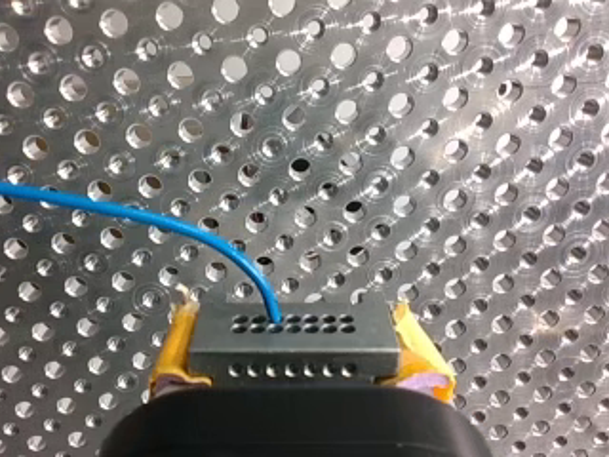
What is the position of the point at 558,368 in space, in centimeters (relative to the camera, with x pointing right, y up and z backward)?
(11.6, -6.4, -26.5)

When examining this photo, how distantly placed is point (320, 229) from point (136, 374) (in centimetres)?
10.9

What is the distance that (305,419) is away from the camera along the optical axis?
3.06 inches

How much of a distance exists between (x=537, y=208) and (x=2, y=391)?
0.250 m

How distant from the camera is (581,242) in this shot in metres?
0.242

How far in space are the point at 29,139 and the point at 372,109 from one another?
0.131 metres

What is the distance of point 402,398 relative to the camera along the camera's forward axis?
3.23 inches

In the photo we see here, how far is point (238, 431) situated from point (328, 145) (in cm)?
16.1

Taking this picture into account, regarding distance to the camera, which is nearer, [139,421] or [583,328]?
[139,421]

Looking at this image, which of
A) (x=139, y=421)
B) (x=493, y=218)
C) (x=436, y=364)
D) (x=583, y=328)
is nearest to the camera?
(x=139, y=421)

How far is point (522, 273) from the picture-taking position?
0.246 metres

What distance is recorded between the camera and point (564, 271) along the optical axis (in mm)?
247

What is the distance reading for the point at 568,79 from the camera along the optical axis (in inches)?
8.57

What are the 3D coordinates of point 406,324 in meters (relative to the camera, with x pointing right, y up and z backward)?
(0.022, -0.021, -0.124)

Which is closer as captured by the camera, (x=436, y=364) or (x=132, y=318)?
(x=436, y=364)

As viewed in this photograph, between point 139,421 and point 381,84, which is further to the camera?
point 381,84

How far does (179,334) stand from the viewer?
120mm

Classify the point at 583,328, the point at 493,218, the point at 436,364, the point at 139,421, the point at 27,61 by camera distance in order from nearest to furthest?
the point at 139,421
the point at 436,364
the point at 27,61
the point at 493,218
the point at 583,328

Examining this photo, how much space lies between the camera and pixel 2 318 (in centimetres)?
24.5

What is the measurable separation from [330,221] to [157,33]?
96 mm

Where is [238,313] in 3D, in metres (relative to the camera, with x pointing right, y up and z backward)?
(-0.014, -0.018, -0.122)

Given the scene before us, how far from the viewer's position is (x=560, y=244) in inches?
9.55
